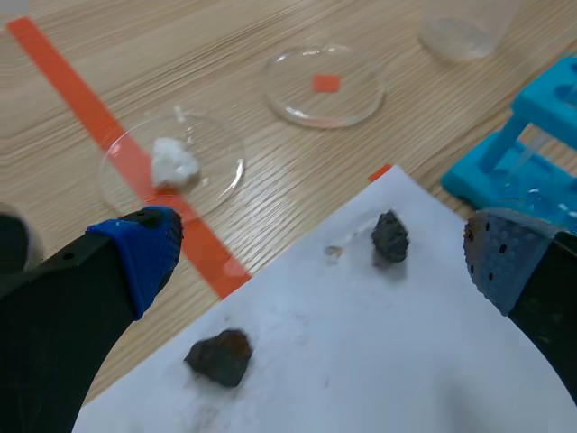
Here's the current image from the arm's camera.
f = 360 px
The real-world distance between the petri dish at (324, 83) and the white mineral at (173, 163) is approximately 13.3 cm.
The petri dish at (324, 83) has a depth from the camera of 27.0 cm.
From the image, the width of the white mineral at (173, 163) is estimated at 2.8 cm.
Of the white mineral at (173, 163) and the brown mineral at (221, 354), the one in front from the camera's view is the brown mineral.
